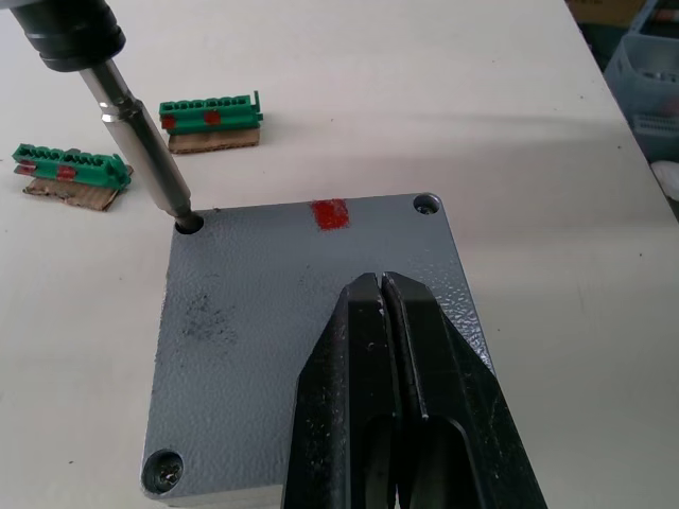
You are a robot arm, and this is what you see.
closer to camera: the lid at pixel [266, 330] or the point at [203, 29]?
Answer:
The lid at pixel [266, 330].
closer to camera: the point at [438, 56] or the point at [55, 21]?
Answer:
The point at [55, 21].
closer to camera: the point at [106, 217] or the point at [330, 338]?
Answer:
The point at [330, 338].
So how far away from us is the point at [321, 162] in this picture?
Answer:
About 20.7 cm.
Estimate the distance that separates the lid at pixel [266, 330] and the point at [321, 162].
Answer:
About 12.5 cm.
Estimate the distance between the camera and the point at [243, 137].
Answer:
About 21.1 cm.
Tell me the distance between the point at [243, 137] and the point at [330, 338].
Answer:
About 15.9 cm.
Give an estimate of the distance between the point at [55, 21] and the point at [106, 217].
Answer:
About 13.7 cm.
